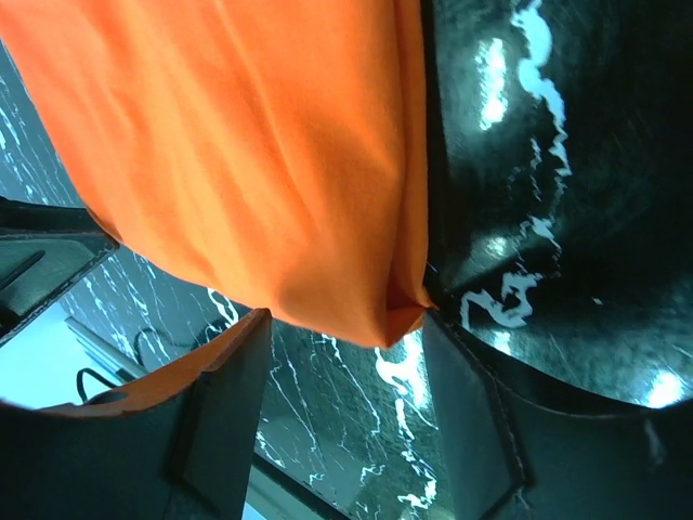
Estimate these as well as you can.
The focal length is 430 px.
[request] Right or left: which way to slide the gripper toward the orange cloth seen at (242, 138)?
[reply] left
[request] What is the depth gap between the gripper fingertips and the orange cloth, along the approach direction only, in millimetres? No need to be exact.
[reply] about 38 mm
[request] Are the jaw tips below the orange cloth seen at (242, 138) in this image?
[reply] yes
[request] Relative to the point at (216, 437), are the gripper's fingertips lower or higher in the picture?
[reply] higher
